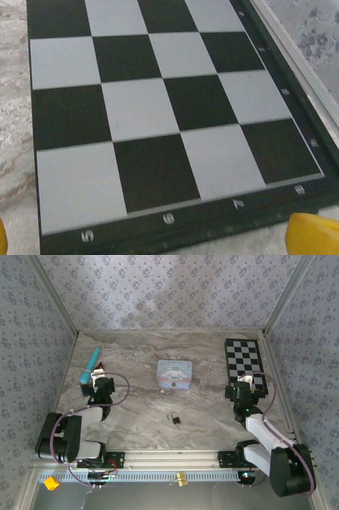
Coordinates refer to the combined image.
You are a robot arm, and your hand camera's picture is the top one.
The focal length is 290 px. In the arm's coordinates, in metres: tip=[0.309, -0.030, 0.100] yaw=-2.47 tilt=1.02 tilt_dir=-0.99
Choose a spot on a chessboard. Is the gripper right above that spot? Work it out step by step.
Chessboard: at (150, 103)
Going straight down, the gripper lands at: (131, 252)
Offset right in the picture ~ 0.011 m
Offset up in the picture ~ 0.082 m
Picture right, in the arm's axes = (cos(yaw), sin(yaw)) = (cos(-2.47), sin(-2.47)) = (-0.783, -0.622)
Picture up, in the arm's axes = (-sin(yaw), cos(yaw)) = (0.622, -0.783)
Move = offset right * picture right + offset up * picture up = 0.011 * (-0.783, -0.622) + 0.082 * (0.622, -0.783) = (0.042, -0.071) m
Target = tip + move = (0.309, -0.030) + (0.042, -0.071) = (0.351, -0.101) m
Distance to move = sqrt(0.042**2 + (-0.071)**2) = 0.082 m
Lined up (within 0.02 m)? 0.082 >= 0.02, so no
